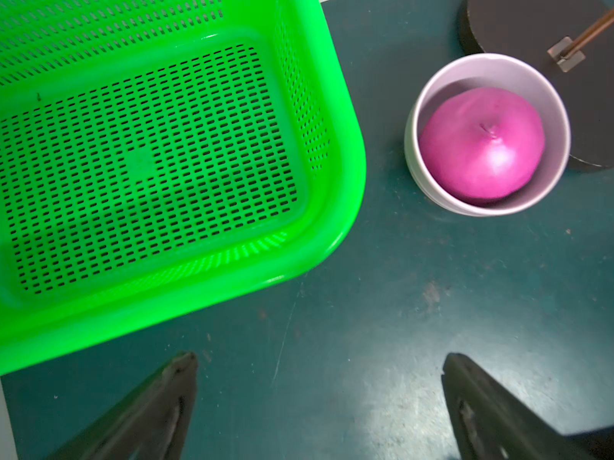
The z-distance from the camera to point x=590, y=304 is 22.7 centimetres.
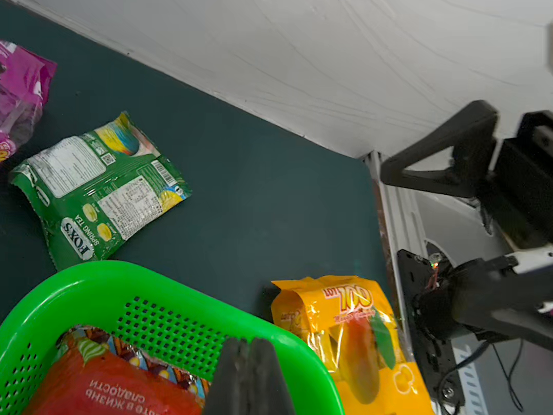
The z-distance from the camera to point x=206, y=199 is 45.6 centimetres.
